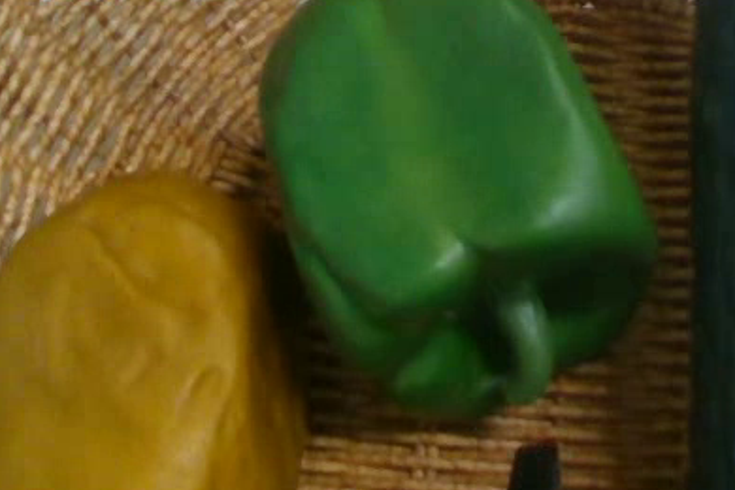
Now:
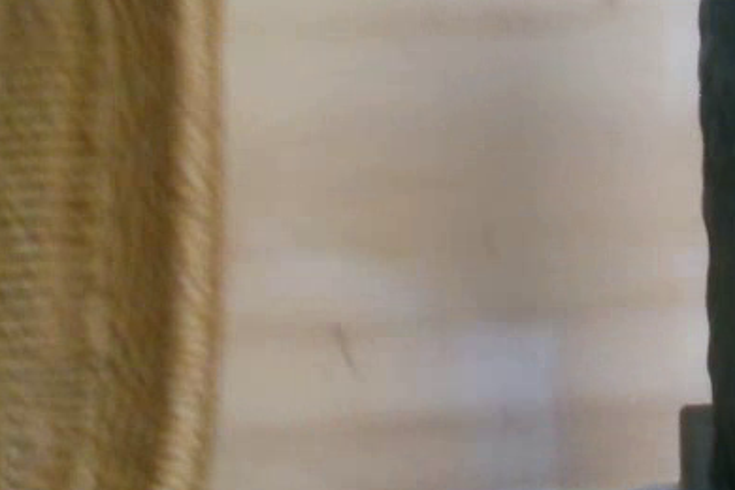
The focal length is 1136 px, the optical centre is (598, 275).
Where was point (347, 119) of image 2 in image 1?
out of view
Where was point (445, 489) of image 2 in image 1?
out of view
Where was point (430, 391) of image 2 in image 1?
out of view
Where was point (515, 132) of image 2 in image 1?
out of view
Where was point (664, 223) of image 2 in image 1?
out of view
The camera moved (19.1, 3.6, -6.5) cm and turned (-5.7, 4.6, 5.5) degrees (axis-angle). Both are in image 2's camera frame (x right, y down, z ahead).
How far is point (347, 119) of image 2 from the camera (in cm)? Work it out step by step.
Same point in image 1: out of view, so can't triangulate
Estimated depth ≈ 32.0 cm
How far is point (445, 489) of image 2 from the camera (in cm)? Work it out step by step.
Same point in image 1: out of view, so can't triangulate
Estimated depth ≈ 29.6 cm
